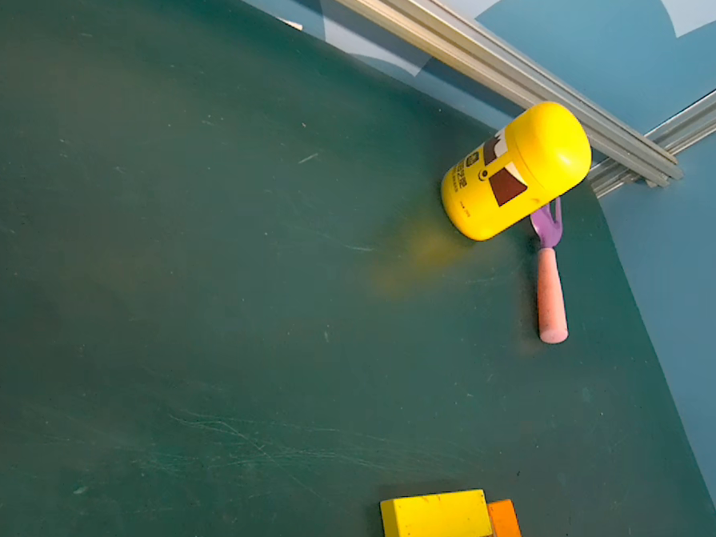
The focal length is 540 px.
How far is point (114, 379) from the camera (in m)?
0.253
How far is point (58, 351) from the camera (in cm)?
24.3
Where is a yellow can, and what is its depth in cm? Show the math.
Position in the image: (529, 162)
Edge pixels: (492, 136), (538, 207)
Apparent size = √((538 − 492)² + (207 − 136)²) = 85 px
Physical size ≈ 6.5 cm
Depth = focal length × physical size / apparent size = 540 × 6.5 / 85 = 41.3 cm
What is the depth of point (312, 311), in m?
0.344
